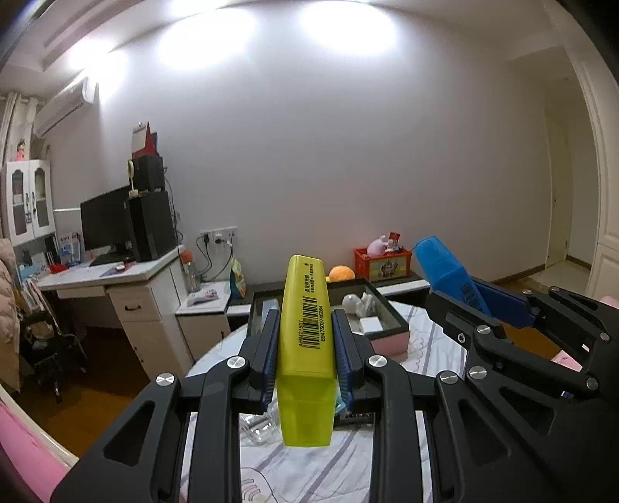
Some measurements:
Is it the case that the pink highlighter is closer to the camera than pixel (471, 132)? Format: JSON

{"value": null}

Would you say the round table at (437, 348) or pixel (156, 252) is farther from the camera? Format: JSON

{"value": "pixel (156, 252)"}

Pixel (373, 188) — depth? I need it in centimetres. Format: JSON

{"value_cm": 145}

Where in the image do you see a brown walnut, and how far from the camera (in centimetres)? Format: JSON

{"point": null, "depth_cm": null}

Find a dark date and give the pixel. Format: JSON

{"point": null}

